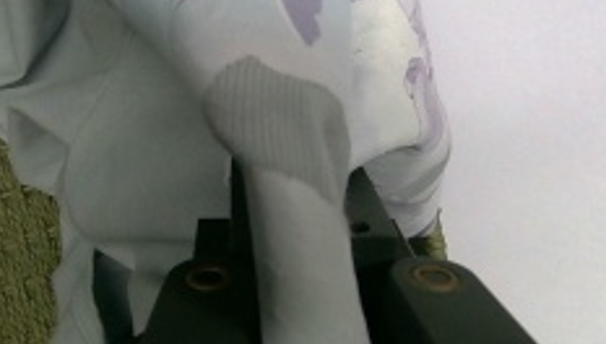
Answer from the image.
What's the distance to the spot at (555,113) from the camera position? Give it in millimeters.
Somewhere near 336 millimeters.
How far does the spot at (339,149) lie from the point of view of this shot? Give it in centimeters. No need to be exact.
8 centimeters from the camera.
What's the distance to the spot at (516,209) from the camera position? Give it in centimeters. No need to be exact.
Roughly 34 centimeters.
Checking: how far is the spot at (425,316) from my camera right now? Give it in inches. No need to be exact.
Somewhere near 3 inches.
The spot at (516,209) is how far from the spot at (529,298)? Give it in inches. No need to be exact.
It comes to 2 inches.
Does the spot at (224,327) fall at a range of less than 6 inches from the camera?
yes
